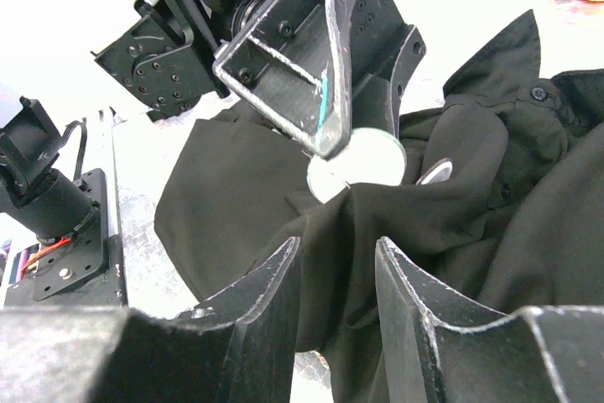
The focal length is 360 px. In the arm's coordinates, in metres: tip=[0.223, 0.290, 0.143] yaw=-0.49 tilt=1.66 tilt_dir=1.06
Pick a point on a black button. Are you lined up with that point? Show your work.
Black button: pixel (540, 96)
Spot straight below the gripper: (380, 363)
Error right in the image: about 0.148 m
Error up in the image: about 0.160 m
Image right, in the arm's axes = (cos(yaw), sin(yaw)) = (cos(-0.49), sin(-0.49)) = (0.882, -0.471)
Image up, in the arm's axes = (-sin(yaw), cos(yaw)) = (0.471, 0.882)
Move = error right * image right + error up * image up = 0.148 * (0.882, -0.471) + 0.160 * (0.471, 0.882) = (0.206, 0.071) m
New position = tip + move = (0.223, 0.290) + (0.206, 0.071) = (0.429, 0.361) m
Distance to move = sqrt(0.206^2 + 0.071^2) = 0.218 m
Lined up (within 0.02 m)? 0.218 >= 0.02, so no
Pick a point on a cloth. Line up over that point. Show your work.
Cloth: pixel (557, 222)
Spot straight below the gripper: (380, 363)
Error right in the image: about 0.119 m
Error up in the image: about 0.050 m
Image right, in the arm's axes = (cos(yaw), sin(yaw)) = (cos(-0.49), sin(-0.49)) = (0.882, -0.471)
Image up, in the arm's axes = (-sin(yaw), cos(yaw)) = (0.471, 0.882)
Move = error right * image right + error up * image up = 0.119 * (0.882, -0.471) + 0.050 * (0.471, 0.882) = (0.129, -0.012) m
New position = tip + move = (0.223, 0.290) + (0.129, -0.012) = (0.352, 0.278) m
Distance to move = sqrt(0.129^2 + (-0.012)^2) = 0.130 m
Lined up already (within 0.02 m)? 0.130 >= 0.02, so no
